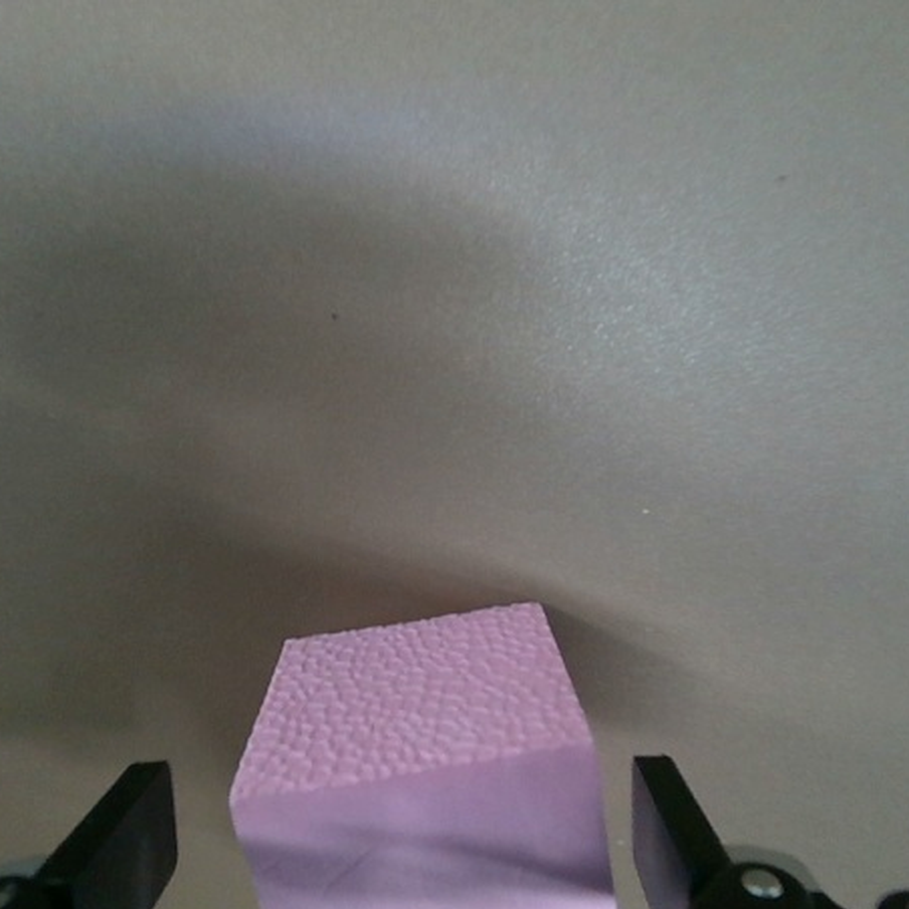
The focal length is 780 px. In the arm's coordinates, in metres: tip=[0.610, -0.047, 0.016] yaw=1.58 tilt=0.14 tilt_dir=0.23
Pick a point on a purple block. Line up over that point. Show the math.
Purple block: at (419, 819)
Spot straight below the gripper: (406, 769)
Offset right in the image ≈ 0.003 m
Offset up in the image ≈ 0.017 m (measured parallel to the ground, though from here the point appears below the landing spot)
Image right, in the arm's axes = (cos(yaw), sin(yaw)) = (cos(1.58), sin(1.58)) = (-0.009, 1.000)
Image up, in the arm's axes = (-sin(yaw), cos(yaw)) = (-1.000, -0.009)
Move = offset right × image right + offset up × image up = 0.003 × (-0.009, 1.000) + 0.017 × (-1.000, -0.009) = (-0.017, 0.003) m
Target = tip + move = (0.610, -0.047) + (-0.017, 0.003) = (0.593, -0.044) m
Length of the move = √((-0.017)² + 0.003²) = 0.017 m
Lined up before the move (within 0.02 m)? 0.017 < 0.02, so yes
